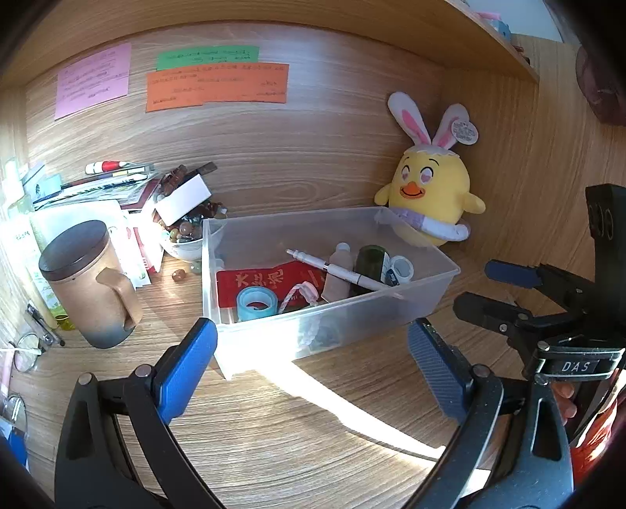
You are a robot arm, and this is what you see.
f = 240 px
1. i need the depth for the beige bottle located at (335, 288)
~24.7 centimeters
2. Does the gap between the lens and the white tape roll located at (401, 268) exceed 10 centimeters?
yes
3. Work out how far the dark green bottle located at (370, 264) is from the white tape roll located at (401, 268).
~5.1 centimeters
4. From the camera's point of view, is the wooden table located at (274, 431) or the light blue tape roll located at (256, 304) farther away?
the light blue tape roll
